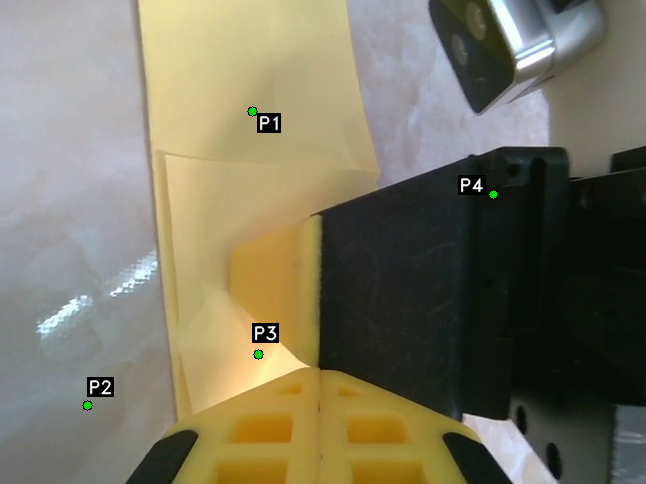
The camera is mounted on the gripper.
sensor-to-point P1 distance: 5.3 in
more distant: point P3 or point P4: point P3
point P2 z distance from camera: 3.5 in
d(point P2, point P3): 1.9 in
